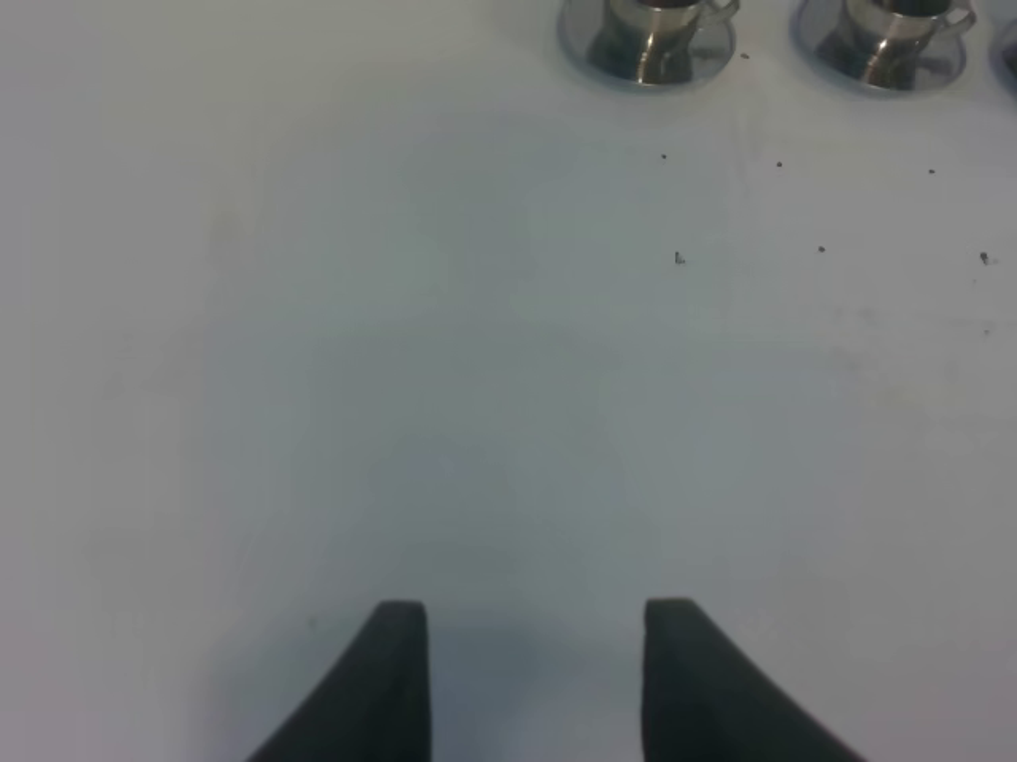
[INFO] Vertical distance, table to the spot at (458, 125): 0 millimetres
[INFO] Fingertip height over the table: 199 millimetres
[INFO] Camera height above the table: 319 millimetres
